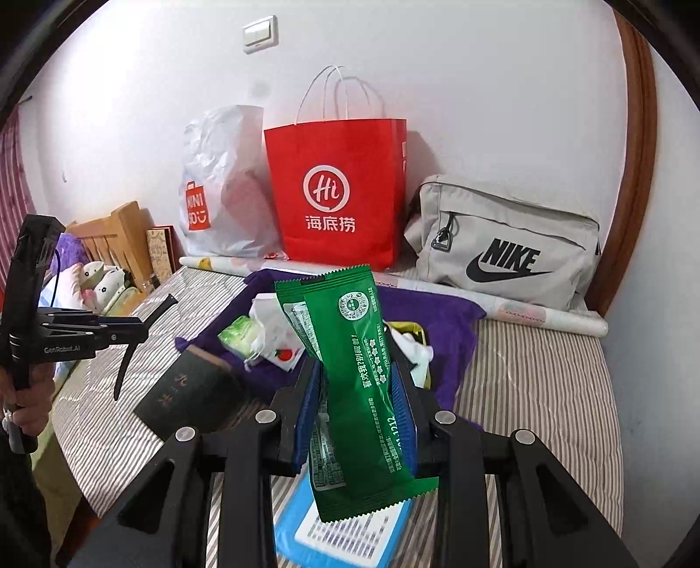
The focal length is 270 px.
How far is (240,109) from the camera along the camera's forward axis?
383 mm

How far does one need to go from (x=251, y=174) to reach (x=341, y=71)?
0.904 feet

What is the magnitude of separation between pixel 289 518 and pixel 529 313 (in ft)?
1.33

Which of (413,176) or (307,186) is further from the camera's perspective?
(413,176)

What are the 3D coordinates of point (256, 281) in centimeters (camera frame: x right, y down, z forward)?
(-17.0, -2.7, 44.2)

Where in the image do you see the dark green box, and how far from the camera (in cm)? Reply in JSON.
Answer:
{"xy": [193, 393], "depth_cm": 23.5}

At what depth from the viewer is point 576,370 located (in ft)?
0.97

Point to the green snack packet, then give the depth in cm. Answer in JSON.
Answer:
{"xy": [355, 393], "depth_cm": 10.9}

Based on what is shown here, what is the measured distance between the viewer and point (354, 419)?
0.345ft

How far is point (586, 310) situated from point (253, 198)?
702 mm

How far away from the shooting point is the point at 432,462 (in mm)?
62

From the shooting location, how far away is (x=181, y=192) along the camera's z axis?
482mm

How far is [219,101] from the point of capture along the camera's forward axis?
472 mm

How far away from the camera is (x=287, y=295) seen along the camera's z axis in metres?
0.12

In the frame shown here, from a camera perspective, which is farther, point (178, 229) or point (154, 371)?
point (178, 229)

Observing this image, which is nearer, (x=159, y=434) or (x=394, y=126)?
(x=159, y=434)

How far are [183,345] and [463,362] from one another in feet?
1.24

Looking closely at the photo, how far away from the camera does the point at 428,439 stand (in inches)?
2.72

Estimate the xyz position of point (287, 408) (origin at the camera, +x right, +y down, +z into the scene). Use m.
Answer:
(-0.022, 0.036, 0.080)
